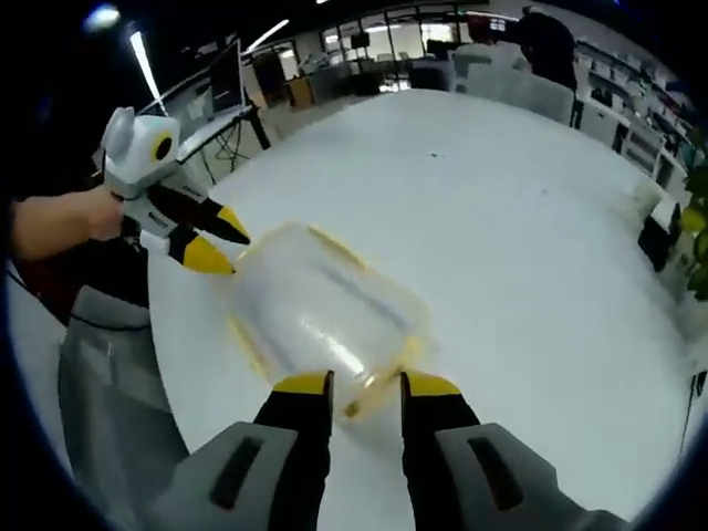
**Report the depth value at the spot at pixel (x=407, y=401).**
Approx. 0.083 metres.

**Tell me how far into the scene the spot at pixel (x=528, y=231) sits, measured from the camera.**
Approx. 0.245 metres.

**Does the spot at pixel (x=347, y=335) lie farther from the camera than the spot at pixel (x=345, y=224)? Yes or no?**
No.

**Could you tell me how far apart the spot at pixel (x=345, y=224) and the spot at pixel (x=433, y=363) really are?**
Approx. 0.208 metres.

**Length of the straight line joining the spot at pixel (x=347, y=335) and the spot at pixel (x=407, y=401)?**
Approx. 0.140 metres.

**From the camera, how far is the spot at pixel (x=420, y=108)?**
Approx. 0.591 metres.

**Range to the spot at pixel (x=433, y=363)?**
Approx. 0.186 metres.

**From the camera, how far is the spot at pixel (x=508, y=217)?**
Approx. 0.265 metres.

